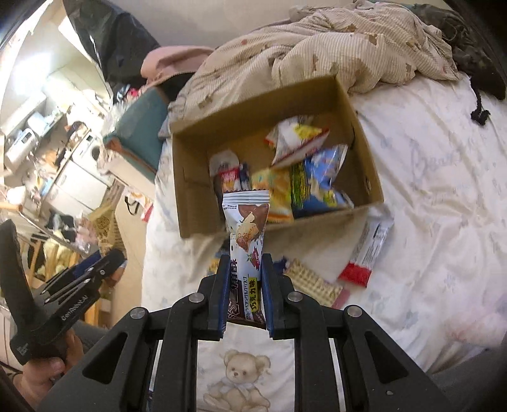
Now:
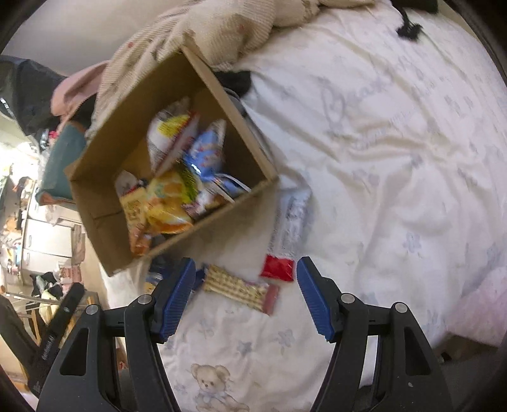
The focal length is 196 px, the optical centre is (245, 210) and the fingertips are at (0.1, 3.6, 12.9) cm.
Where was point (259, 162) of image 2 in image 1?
[372, 189]
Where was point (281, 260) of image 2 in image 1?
[362, 268]
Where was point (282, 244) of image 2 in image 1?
[365, 256]
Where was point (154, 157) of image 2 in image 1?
[280, 150]
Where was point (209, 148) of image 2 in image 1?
[331, 163]
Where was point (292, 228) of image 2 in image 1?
[376, 246]
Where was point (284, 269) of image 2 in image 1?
[362, 276]
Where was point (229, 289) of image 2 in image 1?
[309, 284]
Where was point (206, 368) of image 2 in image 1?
[245, 356]
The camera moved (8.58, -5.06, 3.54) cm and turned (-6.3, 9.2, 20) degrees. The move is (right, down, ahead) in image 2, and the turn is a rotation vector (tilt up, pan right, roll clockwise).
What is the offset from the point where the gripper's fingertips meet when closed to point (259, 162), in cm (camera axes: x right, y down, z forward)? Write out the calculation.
Same point in image 1: (372, 189)
Lens distortion: too large to triangulate
Depth by eye ≈ 15.7 cm
Right of the camera ≈ 1.1 cm
Down from the camera ≈ -4.0 cm
Offset = (right, down, depth) - fingertips = (1.1, -4.0, 15.7) - (0.1, 3.6, 12.9) = (1.0, -7.6, 2.8) cm
If I closed now, would that point be between the fingertips? no
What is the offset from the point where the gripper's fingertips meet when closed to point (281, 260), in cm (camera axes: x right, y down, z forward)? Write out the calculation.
Same point in image 1: (362, 268)
Lens distortion: large, but it has little effect on this depth
Corrected for the turn = (362, 268) rotated by (6.3, -9.2, -20) degrees = (330, 208)
Parallax in y = 208 - 260 = -52 px
Pixels from centre = 208 - 210 = -2 px
Depth = (focal length * move down - pixels from centre * move ahead) / parallax = (196 * (-5.06) - (-2) * 3.54) / (-52) = (-991.76 - (-7.08)) / (-52) = -984.68 / (-52) = 18.9 cm
Right of the camera = (x - centre x) * depth / focal length = (281 - 245) * 18.9 / 196 = 3.5 cm
Down from the camera = (y - centre y) * depth / focal length = (260 - 210) * 18.9 / 196 = 4.8 cm
Offset = (right, down, depth) - fingertips = (3.5, 4.8, 18.9) - (0.1, 3.6, 12.9) = (3.4, 1.2, 6.0) cm
If I closed now, would that point be between the fingertips? no
